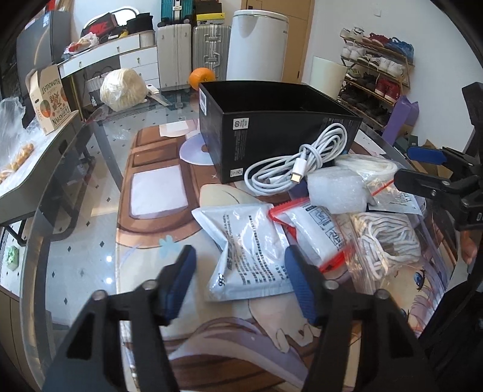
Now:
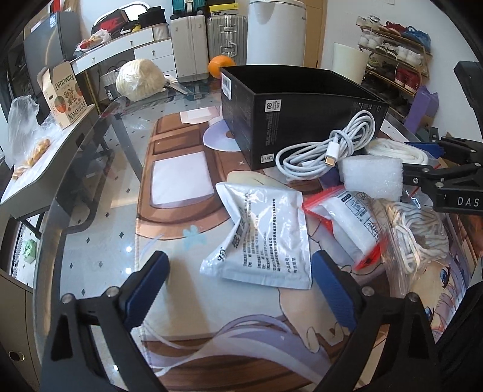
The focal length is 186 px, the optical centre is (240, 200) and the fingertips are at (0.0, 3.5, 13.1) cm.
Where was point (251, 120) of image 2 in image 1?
[220, 138]
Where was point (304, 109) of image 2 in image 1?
[272, 126]
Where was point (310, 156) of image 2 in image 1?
[278, 172]
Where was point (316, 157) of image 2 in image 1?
[284, 171]
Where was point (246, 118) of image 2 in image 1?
[216, 134]
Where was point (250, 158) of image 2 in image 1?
[220, 172]
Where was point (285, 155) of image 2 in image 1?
[253, 171]
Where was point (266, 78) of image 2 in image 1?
[237, 96]
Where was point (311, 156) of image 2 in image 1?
[279, 171]
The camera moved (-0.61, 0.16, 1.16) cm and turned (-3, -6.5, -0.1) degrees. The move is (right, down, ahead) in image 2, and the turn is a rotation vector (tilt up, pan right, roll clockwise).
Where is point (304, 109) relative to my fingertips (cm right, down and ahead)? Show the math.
Same point in image 1: (272, 126)
Lens distortion: too large to triangulate
Depth ≈ 13.1 cm
Right of the camera ≈ 5.2 cm
Down from the camera ≈ -7.4 cm
Offset = (right, down, depth) − fingertips = (5.2, -7.4, 13.1) − (0.0, 3.5, 13.1) = (5.2, -10.9, 0.0) cm
Between the fingers? no
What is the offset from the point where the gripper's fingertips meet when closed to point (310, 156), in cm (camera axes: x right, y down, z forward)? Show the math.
Same point in image 1: (278, 172)
Lens distortion: small
With the camera's turn undone = (278, 172) rotated by (3, 6.5, 0.1) degrees = (301, 161)
Parallax in x = 301 − 310 = -9 px, too small to triangulate
Depth ≈ 14.6 cm
Right of the camera ≈ 5.9 cm
Down from the camera ≈ -3.7 cm
Offset = (right, down, depth) − fingertips = (5.9, -3.7, 14.6) − (0.0, 3.5, 13.1) = (5.9, -7.2, 1.5) cm
Between the fingers? no
